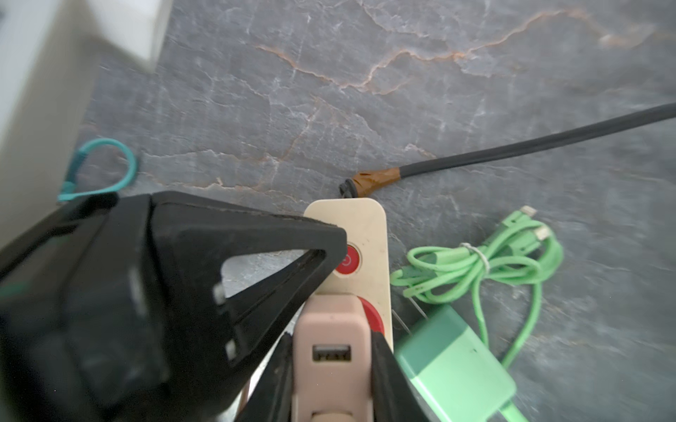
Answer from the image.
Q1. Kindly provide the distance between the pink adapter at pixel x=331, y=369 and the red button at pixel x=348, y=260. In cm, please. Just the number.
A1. 5.6

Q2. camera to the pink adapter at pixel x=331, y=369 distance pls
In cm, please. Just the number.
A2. 7.5

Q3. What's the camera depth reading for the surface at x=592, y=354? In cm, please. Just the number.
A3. 14.7

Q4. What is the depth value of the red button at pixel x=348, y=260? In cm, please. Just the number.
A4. 12.6

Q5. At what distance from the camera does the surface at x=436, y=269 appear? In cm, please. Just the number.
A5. 12.9

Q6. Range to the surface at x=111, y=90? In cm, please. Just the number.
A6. 16.9

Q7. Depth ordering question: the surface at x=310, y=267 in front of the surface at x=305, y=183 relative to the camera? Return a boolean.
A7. True

